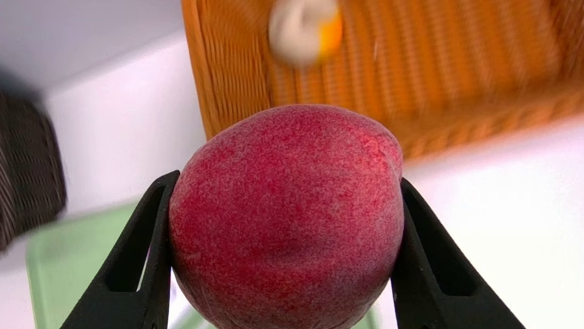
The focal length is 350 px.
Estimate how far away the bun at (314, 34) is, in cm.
29.7
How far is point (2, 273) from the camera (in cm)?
45.5
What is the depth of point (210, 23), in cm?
28.4
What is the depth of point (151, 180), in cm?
38.5
